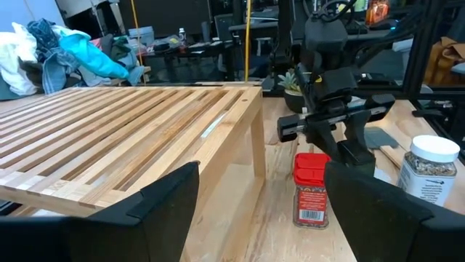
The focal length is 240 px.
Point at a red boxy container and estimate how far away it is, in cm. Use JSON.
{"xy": [310, 196], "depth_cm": 29.4}
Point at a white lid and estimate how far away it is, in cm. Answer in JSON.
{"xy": [434, 148], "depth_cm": 27.2}
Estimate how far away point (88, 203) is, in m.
0.158
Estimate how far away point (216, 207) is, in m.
0.374
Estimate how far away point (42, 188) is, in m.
0.178
